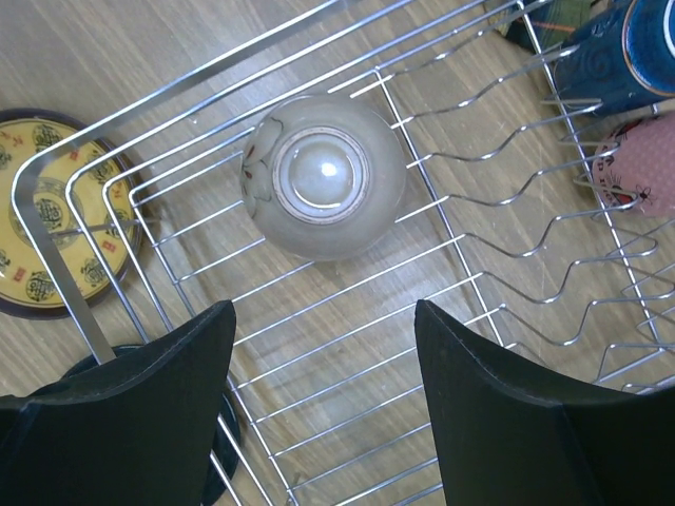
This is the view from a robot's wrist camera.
If a marble started at the plate at x=29, y=295 and rolled straight toward the left edge of the photo, would it cross the photo's centre line?
No.

If arms enter from the left and right edges of the photo and the nearer arm always does the grasp, should the left arm take the rack at x=559, y=276?
No.

Is a right pan the correct fix for the blue cup at x=622, y=65 being off-centre?
Yes.

Gripper shoves the blue cup at x=622, y=65 sideways, camera view: which way does it go, left or right?
Right.

Is the plate at x=29, y=295 farther from the right or left edge of the photo?
Right.

If the image were cropped to keep only x >= width / 2, would the part of the rack at x=559, y=276 be cut out?
No.

